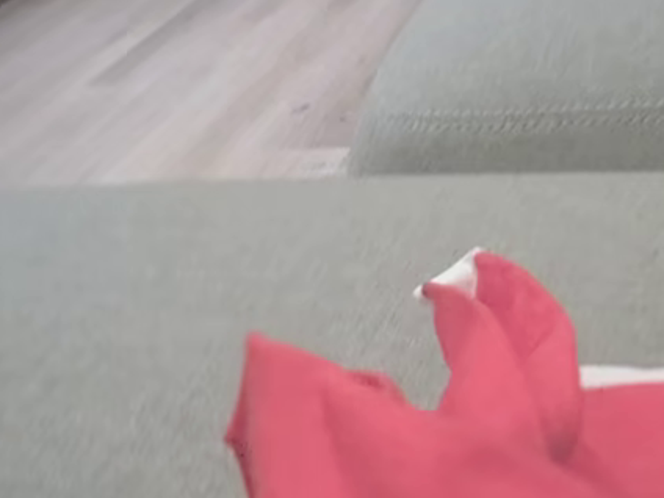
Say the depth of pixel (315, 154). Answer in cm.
Looks like 126.0 cm.
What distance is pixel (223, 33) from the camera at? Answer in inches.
Around 73.3 in.
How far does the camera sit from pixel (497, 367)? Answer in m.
Looks like 0.133 m.
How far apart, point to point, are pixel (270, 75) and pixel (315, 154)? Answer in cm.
I get 38.3 cm.
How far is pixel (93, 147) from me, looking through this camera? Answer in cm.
Close to 150.4 cm.
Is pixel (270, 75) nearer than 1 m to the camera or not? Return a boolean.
false
